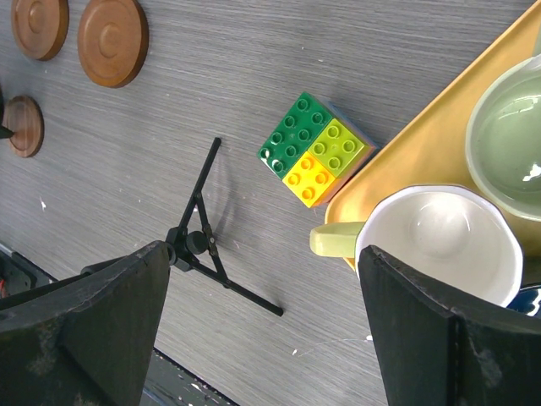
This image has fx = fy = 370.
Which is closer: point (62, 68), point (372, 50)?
point (372, 50)
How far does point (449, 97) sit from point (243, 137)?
approx. 0.188 metres
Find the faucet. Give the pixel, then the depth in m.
no faucet visible
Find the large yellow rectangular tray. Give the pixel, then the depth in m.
(415, 161), 0.298 metres
